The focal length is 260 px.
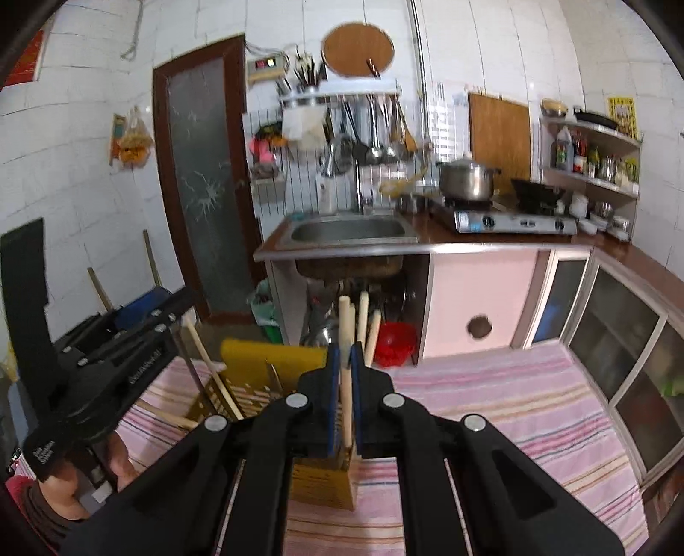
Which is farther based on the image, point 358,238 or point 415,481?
point 358,238

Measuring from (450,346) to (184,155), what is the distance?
179.7 cm

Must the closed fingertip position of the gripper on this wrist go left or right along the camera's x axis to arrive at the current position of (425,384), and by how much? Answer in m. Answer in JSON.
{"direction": "right", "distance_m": 0.114}

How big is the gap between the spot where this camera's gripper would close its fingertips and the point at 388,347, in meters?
1.061

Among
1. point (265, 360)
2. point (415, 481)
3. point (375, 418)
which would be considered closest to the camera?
point (415, 481)

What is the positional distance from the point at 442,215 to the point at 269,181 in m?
0.796

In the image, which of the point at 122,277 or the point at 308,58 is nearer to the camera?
the point at 308,58

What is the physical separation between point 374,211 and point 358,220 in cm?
14.3

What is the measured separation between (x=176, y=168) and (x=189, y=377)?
1.436 meters

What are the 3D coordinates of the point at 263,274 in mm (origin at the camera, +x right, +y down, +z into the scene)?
(-489, -37, 1573)

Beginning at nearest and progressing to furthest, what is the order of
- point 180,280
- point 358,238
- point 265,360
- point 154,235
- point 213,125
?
point 265,360, point 358,238, point 213,125, point 154,235, point 180,280

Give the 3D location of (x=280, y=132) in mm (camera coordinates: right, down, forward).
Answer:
(-297, -705, 1086)

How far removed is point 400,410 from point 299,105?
131.6cm

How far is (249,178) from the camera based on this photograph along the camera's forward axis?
4.253ft

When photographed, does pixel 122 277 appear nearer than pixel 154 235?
Yes

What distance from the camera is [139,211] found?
1.335 m

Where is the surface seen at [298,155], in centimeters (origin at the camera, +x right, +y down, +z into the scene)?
(-22.8, -64.1, 123.3)

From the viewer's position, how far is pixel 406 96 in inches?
42.25

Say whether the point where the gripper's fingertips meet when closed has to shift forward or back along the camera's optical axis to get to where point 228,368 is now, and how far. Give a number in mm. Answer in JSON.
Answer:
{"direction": "forward", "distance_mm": 91}

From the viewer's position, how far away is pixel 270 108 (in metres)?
1.109

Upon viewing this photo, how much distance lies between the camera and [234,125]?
1.152m

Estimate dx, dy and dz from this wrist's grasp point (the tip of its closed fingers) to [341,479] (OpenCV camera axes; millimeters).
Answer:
(-2, 106, 21)

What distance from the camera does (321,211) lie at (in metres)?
1.322

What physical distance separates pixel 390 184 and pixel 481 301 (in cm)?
71.3

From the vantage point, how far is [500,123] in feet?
3.579

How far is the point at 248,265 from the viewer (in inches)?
61.20

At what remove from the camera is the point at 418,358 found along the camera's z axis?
1.096 m
